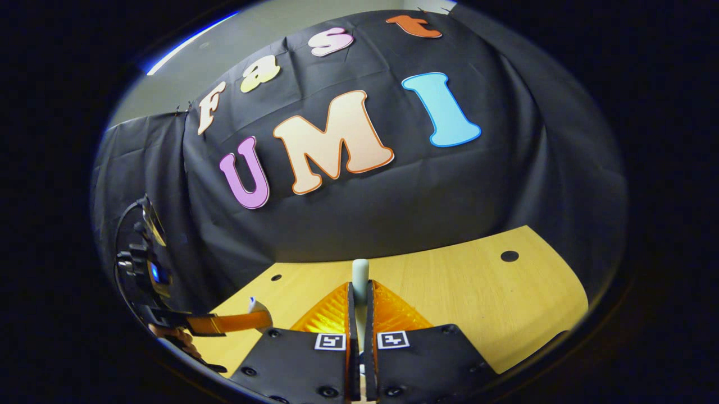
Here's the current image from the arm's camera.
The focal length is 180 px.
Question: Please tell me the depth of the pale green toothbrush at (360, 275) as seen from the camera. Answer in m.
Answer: Approx. 0.130 meters.

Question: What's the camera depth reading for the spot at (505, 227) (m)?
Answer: Approx. 0.480 meters.

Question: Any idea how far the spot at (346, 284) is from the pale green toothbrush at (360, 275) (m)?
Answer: Approx. 0.015 meters.

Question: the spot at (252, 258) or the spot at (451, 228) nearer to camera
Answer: The spot at (451, 228).

